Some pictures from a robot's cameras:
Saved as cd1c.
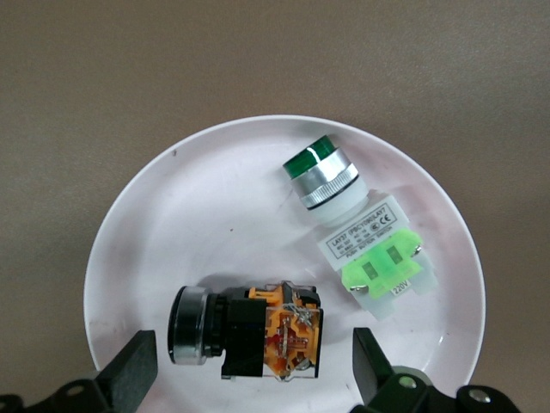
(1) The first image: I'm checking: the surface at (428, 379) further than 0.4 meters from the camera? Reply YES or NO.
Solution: NO
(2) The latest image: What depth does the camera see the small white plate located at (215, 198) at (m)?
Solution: Looks like 0.162 meters.
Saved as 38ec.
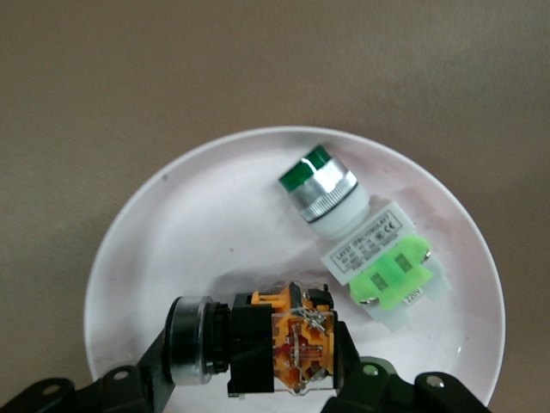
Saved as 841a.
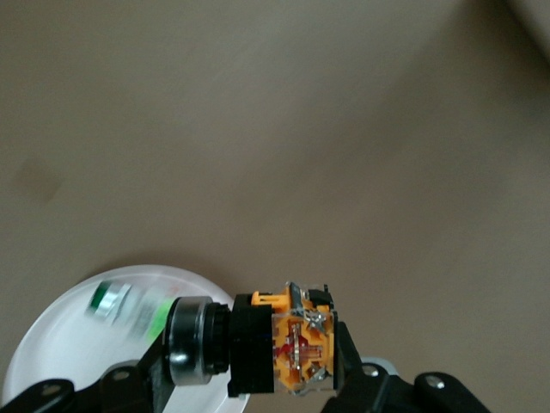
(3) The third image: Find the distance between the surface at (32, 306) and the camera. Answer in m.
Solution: I'd say 0.263 meters.
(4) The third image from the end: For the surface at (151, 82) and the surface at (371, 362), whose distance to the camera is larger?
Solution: The surface at (151, 82) sits farther back.
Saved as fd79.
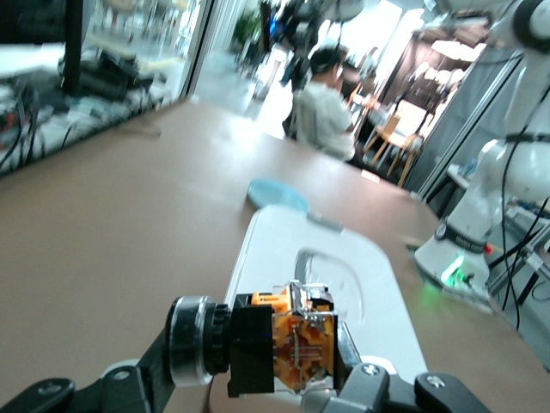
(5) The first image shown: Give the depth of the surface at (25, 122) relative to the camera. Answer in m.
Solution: The surface at (25, 122) sits about 0.163 meters away.
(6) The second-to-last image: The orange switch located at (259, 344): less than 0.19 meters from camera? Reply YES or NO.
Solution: YES
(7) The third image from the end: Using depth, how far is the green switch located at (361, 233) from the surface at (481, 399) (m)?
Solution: Just about 0.099 meters.
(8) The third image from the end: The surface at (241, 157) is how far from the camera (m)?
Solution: That's 0.147 meters.
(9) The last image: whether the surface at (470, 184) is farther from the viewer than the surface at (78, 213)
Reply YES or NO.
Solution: YES
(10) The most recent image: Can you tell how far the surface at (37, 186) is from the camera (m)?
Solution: Roughly 0.609 meters from the viewpoint.
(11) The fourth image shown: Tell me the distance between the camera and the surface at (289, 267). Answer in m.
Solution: 0.442 meters, roughly.
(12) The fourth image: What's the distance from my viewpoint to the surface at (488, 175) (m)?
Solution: 0.896 meters, roughly.
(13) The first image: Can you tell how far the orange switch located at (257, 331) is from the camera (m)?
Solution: Looks like 0.144 meters.
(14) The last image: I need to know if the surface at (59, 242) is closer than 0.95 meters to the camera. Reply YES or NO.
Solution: YES
